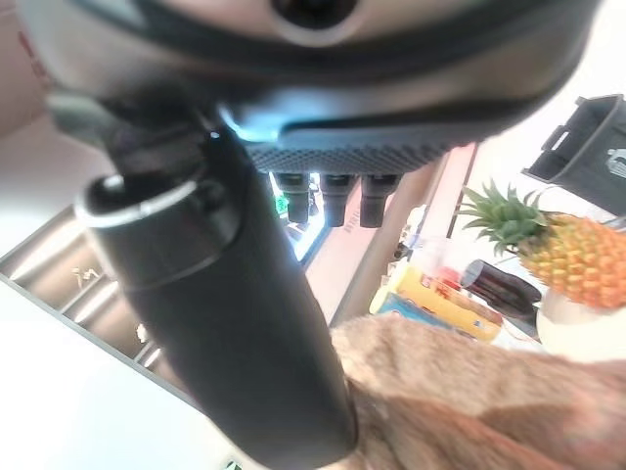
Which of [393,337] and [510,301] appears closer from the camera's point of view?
[393,337]

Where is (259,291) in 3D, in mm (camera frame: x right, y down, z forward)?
(-11, 11, 64)

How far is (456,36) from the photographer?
1.70 inches

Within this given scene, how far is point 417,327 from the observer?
108 millimetres

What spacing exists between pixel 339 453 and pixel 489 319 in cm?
51.4

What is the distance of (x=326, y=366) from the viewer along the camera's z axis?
83 mm

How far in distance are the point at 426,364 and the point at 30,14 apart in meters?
0.120

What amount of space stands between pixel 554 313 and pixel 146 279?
19.35 inches

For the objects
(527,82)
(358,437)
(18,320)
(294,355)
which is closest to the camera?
(527,82)

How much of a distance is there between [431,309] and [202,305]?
0.529 meters

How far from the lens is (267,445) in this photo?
80 millimetres

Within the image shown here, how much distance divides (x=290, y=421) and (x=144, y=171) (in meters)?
0.071

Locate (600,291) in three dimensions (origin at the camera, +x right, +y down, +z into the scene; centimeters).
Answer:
(32.0, 5.5, 31.6)

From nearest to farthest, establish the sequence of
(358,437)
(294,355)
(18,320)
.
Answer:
(294,355) → (358,437) → (18,320)

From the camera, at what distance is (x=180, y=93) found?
0.049 meters

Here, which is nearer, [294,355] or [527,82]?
[527,82]

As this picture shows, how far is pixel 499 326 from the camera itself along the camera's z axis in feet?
1.637

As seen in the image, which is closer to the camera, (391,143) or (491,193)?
(391,143)

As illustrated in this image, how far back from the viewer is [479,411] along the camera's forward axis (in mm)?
109

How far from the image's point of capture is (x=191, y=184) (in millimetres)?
53

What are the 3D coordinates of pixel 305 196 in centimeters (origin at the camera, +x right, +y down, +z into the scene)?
(-0.3, -2.2, 14.1)

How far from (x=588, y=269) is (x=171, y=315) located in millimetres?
423

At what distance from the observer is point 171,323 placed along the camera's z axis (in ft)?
0.205
